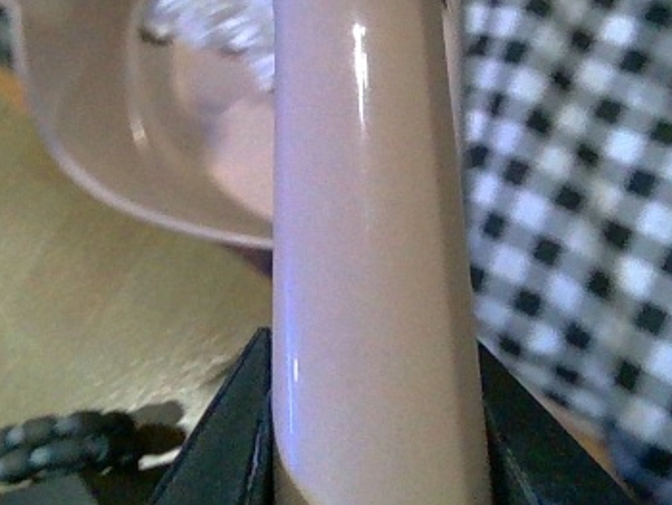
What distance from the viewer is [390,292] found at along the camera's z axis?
0.083m

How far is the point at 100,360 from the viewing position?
0.885 m

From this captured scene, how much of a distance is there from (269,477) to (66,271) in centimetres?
90.2

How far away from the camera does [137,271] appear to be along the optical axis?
89.2 centimetres

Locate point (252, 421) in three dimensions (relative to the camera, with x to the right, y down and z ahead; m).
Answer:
(-0.009, 0.017, 0.080)

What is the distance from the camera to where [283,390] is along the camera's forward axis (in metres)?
0.083

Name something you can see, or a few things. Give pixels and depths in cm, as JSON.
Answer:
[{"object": "dustpan", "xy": [114, 129], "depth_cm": 29.9}]

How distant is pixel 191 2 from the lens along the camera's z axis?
12.68 inches

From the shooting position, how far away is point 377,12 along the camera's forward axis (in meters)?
0.094

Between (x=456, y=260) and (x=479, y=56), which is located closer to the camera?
(x=456, y=260)

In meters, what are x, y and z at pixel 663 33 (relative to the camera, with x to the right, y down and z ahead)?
(0.117, -0.078, 0.272)

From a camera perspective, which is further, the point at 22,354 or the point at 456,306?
the point at 22,354

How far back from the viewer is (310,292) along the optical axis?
0.085 m

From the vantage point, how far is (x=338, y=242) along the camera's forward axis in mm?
85

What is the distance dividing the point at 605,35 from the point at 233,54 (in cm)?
14.5

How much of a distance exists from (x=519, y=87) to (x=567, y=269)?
6.7 centimetres

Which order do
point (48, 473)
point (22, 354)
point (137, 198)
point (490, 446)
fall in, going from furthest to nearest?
point (22, 354)
point (48, 473)
point (137, 198)
point (490, 446)

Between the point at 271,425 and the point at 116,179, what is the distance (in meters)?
0.208
